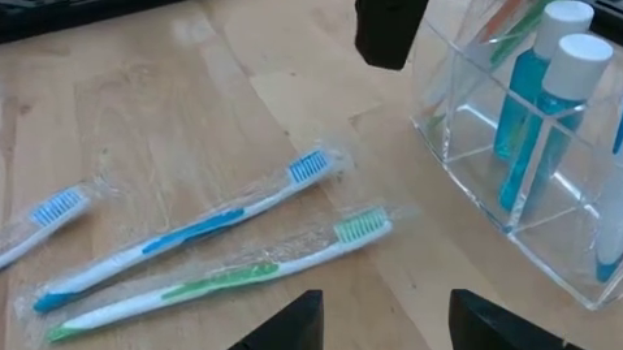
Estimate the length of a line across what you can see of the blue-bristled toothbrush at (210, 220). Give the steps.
Real span ~ 18.3 cm
Endpoints: (34, 309), (332, 159)
Apparent span = sqrt((332 - 34)**2 + (309 - 159)**2) = 334 px
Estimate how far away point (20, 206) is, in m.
0.274
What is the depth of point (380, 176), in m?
0.274
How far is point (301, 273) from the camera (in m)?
0.228
